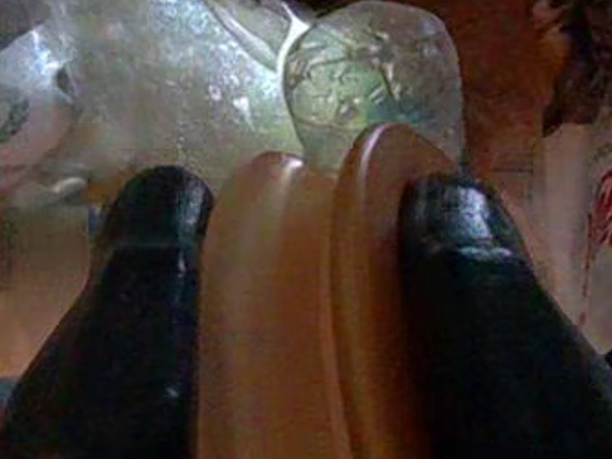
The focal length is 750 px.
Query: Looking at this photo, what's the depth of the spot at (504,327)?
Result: 67 millimeters
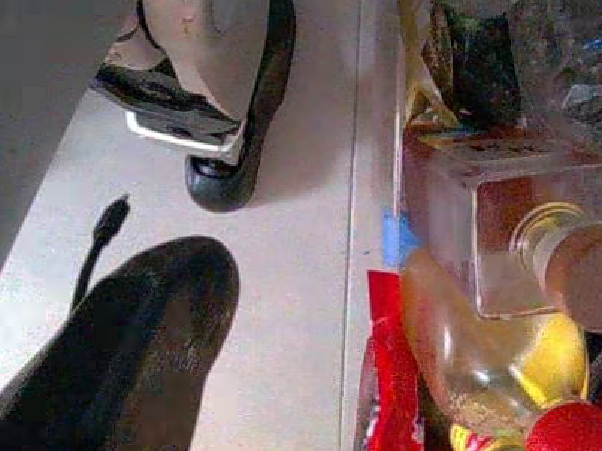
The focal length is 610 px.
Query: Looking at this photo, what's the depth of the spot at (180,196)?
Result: 611 millimeters
